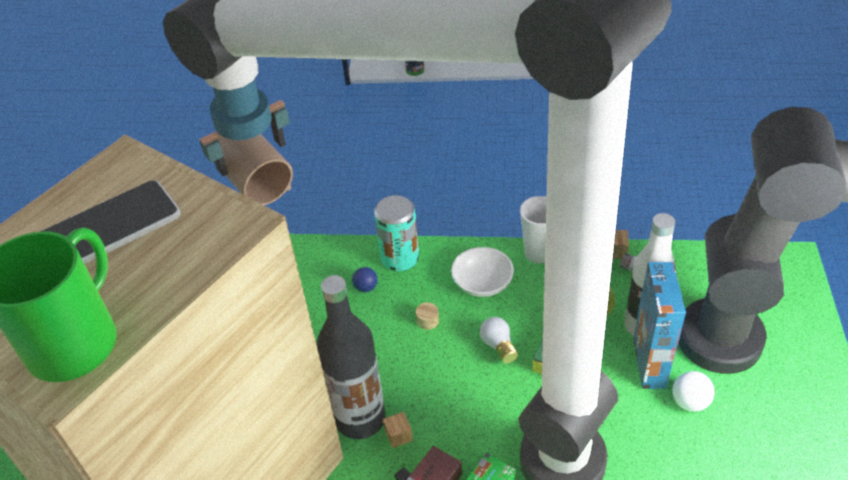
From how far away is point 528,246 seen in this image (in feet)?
4.797

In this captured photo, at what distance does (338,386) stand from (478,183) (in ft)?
4.689

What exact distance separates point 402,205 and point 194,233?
57.0cm

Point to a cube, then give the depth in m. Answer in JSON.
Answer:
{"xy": [398, 430], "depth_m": 1.242}

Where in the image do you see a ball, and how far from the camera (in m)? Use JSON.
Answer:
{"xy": [693, 391], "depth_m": 1.235}

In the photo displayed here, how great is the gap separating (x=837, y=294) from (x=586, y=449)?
1319mm

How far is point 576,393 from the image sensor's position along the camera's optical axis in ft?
3.421

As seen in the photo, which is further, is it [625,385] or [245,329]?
[625,385]

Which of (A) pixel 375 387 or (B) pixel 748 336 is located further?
(B) pixel 748 336

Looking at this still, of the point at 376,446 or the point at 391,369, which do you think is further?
the point at 391,369

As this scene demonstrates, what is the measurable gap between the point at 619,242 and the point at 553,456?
46.1cm

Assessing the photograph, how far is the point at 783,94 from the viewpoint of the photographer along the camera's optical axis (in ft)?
8.964

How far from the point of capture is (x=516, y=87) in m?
2.835

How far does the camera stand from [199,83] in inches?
116.12

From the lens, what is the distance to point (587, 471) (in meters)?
1.178

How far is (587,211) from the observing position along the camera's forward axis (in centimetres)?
83.0

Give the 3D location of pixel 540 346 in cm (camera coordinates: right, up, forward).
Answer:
(17.6, -16.1, 132.3)

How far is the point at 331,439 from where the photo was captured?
47.06 inches

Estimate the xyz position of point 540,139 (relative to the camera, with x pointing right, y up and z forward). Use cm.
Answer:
(35.2, 30.4, 265.1)
